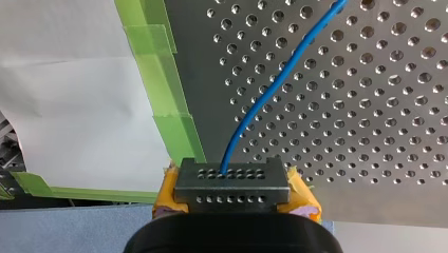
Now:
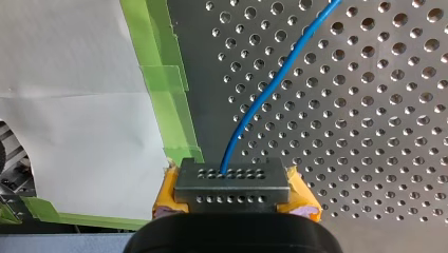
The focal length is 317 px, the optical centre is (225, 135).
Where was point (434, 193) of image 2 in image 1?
[433, 155]
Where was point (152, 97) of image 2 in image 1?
[138, 61]
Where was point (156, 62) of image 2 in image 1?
[141, 21]
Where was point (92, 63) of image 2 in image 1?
[72, 26]
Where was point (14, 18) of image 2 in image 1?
out of view
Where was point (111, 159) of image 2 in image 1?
[100, 130]
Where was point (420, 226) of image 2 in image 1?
[417, 188]
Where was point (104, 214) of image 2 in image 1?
[96, 187]
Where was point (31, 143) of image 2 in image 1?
[16, 117]
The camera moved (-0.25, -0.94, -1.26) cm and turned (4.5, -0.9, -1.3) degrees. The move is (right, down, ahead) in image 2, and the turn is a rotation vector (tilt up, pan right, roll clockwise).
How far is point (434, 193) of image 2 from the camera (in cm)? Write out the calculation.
Match in image 1: (433, 155)
Lens distortion: small
Without the rotation = (433, 155) rotated by (-4.5, 0.9, 1.3) degrees = (441, 185)
Parallax in y = 185 - 193 = -8 px, too small to triangulate
Depth ≈ 28.6 cm
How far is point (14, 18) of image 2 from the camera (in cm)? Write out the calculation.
Match in image 1: out of view, so can't triangulate
Depth ≈ 32.8 cm
